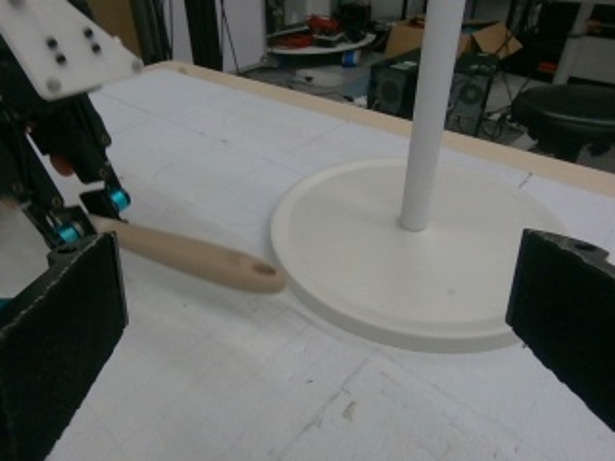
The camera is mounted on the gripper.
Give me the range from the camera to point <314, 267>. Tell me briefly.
27.3 cm, roughly.
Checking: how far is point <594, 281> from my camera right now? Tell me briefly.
7.7 cm.
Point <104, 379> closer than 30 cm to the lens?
yes
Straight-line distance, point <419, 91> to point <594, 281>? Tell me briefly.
19.9 cm
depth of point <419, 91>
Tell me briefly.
25.3 cm or so.
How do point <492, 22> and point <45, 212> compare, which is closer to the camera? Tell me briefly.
Point <45, 212> is closer to the camera.
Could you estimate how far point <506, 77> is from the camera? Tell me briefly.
It's roughly 274.8 cm from the lens.
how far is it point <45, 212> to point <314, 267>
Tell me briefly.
approx 16.4 cm
